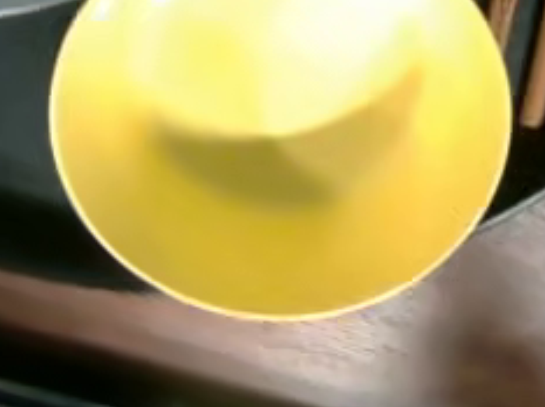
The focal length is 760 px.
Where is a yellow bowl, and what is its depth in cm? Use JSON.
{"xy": [282, 112], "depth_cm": 24.5}
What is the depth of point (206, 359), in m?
0.304
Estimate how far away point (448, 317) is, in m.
0.307
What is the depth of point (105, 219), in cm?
21.0
